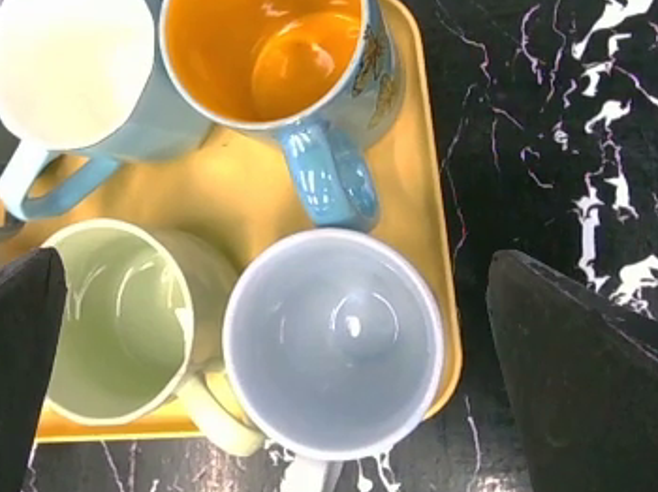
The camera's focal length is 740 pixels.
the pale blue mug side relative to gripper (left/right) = right
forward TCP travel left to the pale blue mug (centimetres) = 8
